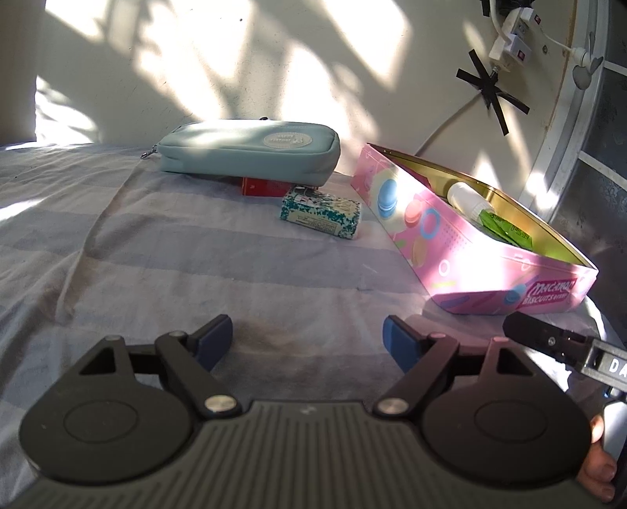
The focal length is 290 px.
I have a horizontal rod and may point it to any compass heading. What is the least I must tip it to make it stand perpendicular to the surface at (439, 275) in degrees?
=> Roughly 1 degree
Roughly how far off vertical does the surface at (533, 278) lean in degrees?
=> Roughly 0 degrees
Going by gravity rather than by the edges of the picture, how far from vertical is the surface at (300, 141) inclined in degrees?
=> Roughly 67 degrees
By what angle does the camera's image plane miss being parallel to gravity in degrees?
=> Roughly 32 degrees
